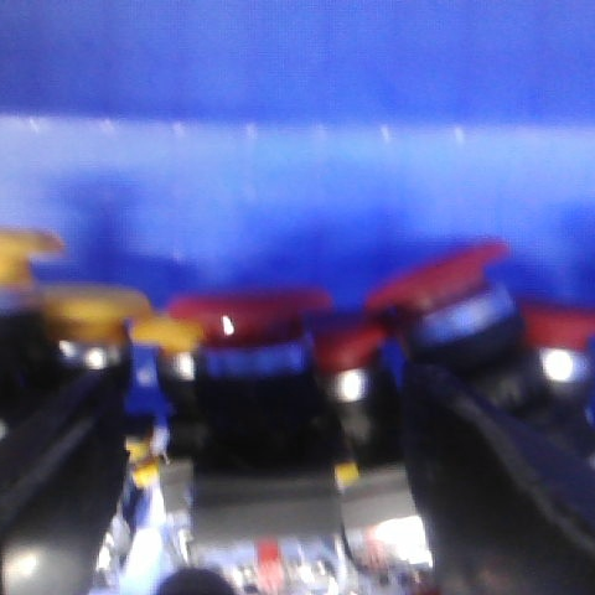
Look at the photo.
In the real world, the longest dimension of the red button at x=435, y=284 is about 35 mm.
